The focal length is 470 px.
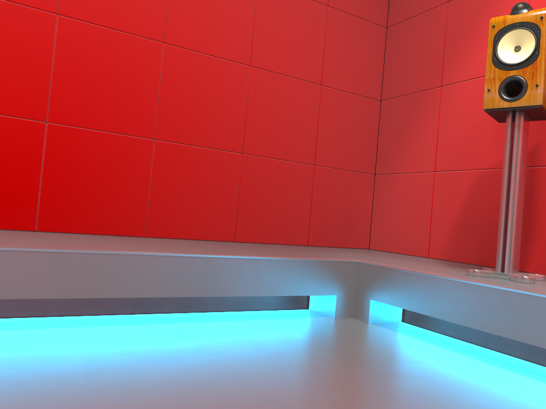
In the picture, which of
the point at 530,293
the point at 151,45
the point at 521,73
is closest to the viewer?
the point at 530,293

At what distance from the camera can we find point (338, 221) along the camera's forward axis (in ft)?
9.90

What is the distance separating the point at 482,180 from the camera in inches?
96.9

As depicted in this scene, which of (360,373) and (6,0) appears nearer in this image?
(360,373)

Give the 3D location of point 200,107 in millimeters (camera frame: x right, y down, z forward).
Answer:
(-389, -520, 2527)

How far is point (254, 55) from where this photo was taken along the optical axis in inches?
106

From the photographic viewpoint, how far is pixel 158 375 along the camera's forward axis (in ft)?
3.77

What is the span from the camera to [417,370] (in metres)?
1.37

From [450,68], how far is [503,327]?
1.73m

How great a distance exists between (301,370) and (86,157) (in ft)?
4.98

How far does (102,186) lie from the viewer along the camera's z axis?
7.49 feet

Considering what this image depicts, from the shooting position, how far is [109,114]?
2.29 metres

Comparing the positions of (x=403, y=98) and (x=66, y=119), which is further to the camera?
(x=403, y=98)

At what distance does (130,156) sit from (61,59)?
536 mm

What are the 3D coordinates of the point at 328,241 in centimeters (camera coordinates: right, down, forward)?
(35, 23, 298)

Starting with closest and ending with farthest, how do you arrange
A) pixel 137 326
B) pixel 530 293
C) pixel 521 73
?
1. pixel 530 293
2. pixel 137 326
3. pixel 521 73

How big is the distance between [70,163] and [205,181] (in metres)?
0.68

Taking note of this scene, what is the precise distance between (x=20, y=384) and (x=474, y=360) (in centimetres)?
130

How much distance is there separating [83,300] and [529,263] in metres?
1.95

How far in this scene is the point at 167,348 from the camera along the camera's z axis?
4.53 ft

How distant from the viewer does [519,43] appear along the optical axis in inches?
70.3

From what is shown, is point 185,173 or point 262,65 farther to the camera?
point 262,65

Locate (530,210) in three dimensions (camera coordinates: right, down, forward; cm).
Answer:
(121, 3, 223)
